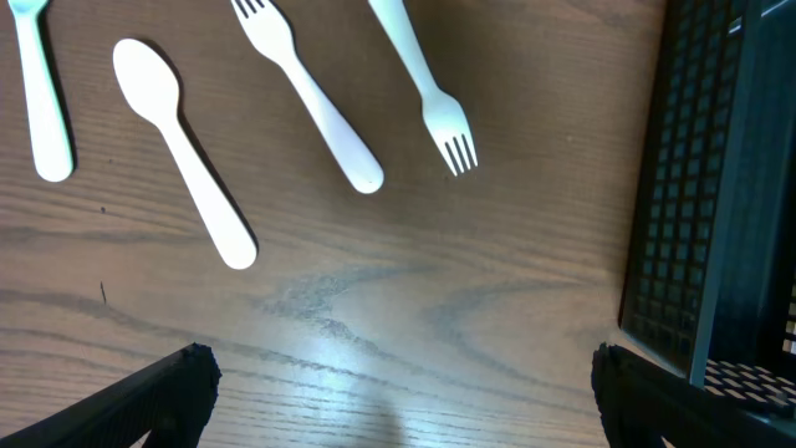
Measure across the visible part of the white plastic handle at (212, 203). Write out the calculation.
True span ~ 10.7 cm
Endpoints: (169, 122), (247, 267)
Span in the image = sqrt((247 - 169)**2 + (267 - 122)**2) = 165 px
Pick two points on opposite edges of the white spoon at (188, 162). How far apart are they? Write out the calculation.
True span ~ 16.7 cm
Endpoints: (126, 39), (241, 268)
Span in the image = sqrt((241 - 126)**2 + (268 - 39)**2) = 256 px
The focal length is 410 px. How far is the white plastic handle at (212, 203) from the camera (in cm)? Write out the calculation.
Depth = focal length * true span / span in the image = 410 * 10.7 / 165 = 26.6 cm
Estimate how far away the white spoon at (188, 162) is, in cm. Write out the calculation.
Depth = focal length * true span / span in the image = 410 * 16.7 / 256 = 26.7 cm
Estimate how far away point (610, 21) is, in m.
0.280
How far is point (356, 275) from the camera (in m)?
0.271
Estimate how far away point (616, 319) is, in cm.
28.1
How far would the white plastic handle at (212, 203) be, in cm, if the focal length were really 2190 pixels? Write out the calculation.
Depth = focal length * true span / span in the image = 2190 * 10.7 / 165 = 142.0 cm
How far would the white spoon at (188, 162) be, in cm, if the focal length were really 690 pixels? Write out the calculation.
Depth = focal length * true span / span in the image = 690 * 16.7 / 256 = 45.0 cm
